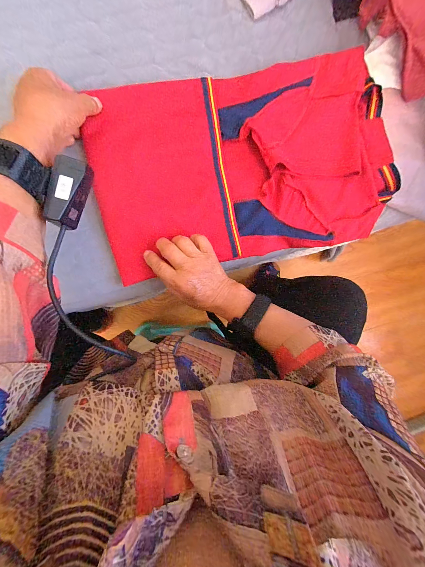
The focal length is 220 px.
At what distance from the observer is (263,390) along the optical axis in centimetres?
24.3

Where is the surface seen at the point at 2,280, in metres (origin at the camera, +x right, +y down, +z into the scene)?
(-0.171, -0.002, 0.181)

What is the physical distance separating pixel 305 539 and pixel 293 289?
359 mm

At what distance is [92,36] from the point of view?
0.313 m

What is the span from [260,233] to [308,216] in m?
0.088

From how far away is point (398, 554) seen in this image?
13.7cm

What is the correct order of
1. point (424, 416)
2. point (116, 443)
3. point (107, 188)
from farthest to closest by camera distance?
1. point (424, 416)
2. point (107, 188)
3. point (116, 443)

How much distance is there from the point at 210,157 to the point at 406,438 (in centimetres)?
40.5

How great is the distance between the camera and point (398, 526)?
0.473 ft

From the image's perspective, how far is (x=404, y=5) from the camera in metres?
0.304

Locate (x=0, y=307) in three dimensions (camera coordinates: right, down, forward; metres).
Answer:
(-0.168, 0.019, 0.176)

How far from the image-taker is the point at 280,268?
0.758m

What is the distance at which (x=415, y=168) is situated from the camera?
0.382 m

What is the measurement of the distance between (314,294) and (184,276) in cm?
25.2

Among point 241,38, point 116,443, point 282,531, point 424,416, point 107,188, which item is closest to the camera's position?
point 282,531

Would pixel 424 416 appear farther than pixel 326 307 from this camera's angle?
Yes

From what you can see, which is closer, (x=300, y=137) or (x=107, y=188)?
(x=107, y=188)

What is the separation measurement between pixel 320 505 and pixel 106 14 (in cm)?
59.8

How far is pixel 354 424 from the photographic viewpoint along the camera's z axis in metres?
0.196

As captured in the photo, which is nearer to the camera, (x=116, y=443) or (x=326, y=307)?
(x=116, y=443)

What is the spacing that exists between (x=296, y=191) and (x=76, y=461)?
405 millimetres

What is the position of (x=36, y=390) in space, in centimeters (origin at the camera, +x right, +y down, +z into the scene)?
(-16.6, 10.1, 21.0)

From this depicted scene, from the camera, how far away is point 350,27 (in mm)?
361
